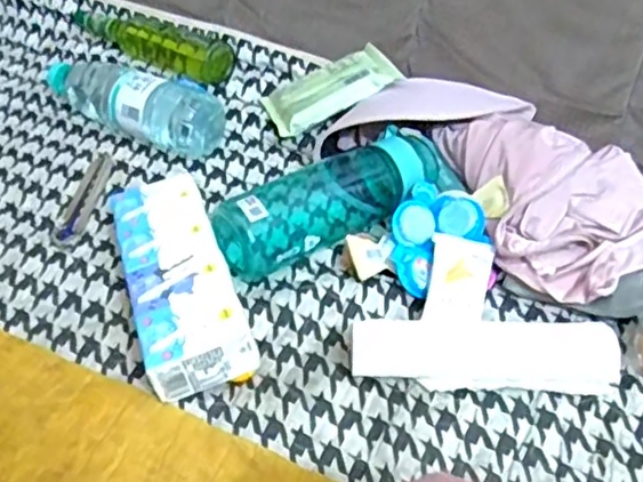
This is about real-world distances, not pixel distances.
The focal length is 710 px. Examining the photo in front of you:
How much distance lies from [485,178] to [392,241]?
103 millimetres

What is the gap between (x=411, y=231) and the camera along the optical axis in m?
0.60

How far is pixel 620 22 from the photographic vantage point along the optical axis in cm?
68.8

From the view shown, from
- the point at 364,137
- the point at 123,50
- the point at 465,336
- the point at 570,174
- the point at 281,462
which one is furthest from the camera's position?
the point at 123,50

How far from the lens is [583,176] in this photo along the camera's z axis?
608mm

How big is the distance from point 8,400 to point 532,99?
0.55 meters

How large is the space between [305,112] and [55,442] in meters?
0.39

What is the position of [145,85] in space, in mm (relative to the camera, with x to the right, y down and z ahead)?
(-173, -154, 702)

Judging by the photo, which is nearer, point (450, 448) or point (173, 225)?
point (450, 448)

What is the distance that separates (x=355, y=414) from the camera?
1.640 ft

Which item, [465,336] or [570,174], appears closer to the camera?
[465,336]

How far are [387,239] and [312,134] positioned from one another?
0.527 feet

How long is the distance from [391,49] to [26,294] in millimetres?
448

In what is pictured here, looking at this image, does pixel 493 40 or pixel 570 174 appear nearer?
pixel 570 174

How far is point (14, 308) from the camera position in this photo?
0.55m

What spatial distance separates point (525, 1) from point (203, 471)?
548 millimetres

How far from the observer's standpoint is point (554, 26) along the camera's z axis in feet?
2.33

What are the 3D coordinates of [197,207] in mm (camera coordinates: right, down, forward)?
(-104, -28, 593)

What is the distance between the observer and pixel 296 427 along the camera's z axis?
48.7 centimetres

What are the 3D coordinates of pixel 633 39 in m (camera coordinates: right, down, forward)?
(0.303, -0.196, 0.687)

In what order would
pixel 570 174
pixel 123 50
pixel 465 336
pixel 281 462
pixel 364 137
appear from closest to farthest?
1. pixel 281 462
2. pixel 465 336
3. pixel 570 174
4. pixel 364 137
5. pixel 123 50

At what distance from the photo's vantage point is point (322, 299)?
1.877ft

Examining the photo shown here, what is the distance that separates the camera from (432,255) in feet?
1.92
